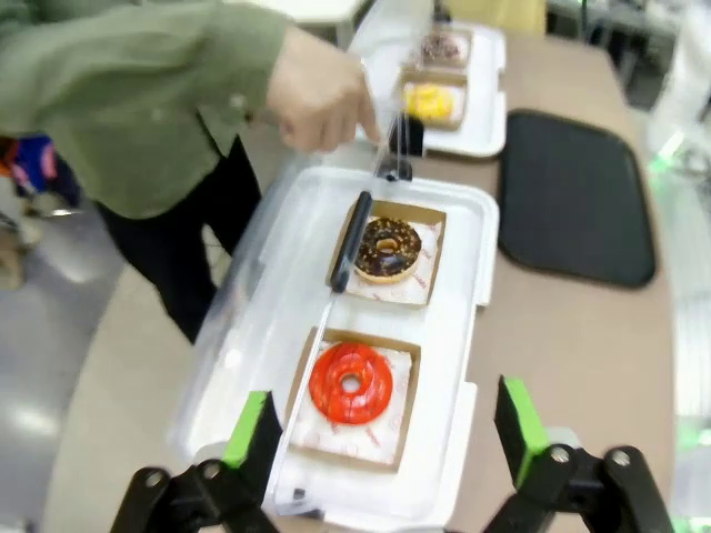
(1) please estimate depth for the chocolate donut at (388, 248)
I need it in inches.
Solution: I'd estimate 20 inches.
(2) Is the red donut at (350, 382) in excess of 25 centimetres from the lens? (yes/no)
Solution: yes
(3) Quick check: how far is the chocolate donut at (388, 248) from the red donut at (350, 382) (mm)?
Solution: 179 millimetres
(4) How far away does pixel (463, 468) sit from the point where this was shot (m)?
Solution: It's 0.40 metres away.
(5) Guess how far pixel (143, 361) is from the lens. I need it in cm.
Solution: About 136 centimetres from the camera.
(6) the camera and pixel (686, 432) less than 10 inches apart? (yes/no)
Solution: no
